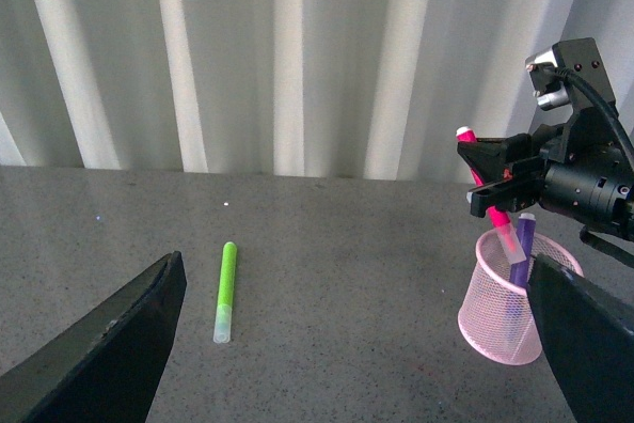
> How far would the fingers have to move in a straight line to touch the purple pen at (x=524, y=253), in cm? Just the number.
34.3
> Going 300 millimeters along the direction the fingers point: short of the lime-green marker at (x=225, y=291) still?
Nope.
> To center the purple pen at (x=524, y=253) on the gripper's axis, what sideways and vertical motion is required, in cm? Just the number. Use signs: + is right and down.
[18.5, 18.2]
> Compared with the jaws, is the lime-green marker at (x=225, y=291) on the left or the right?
left
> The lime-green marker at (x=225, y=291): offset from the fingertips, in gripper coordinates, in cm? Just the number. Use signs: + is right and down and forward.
[-10.2, 25.6, 25.5]
